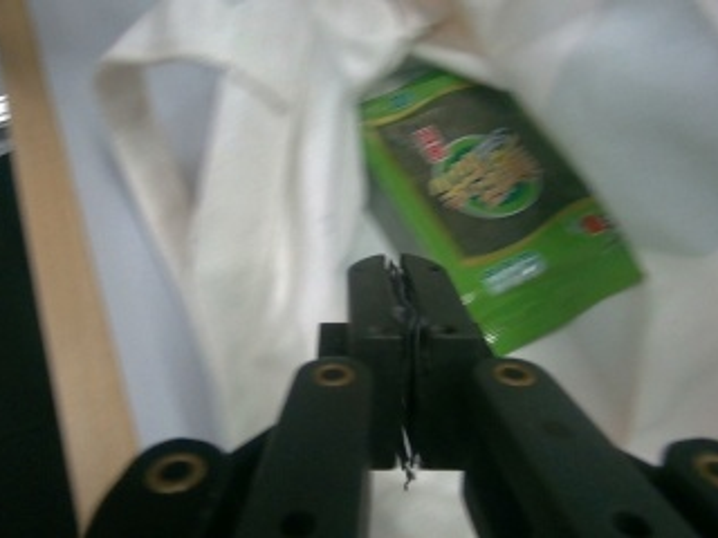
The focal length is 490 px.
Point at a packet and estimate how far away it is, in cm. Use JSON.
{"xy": [499, 209], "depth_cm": 23.4}
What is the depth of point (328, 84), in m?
0.233
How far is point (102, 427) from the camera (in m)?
0.215
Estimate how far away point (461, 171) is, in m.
0.244
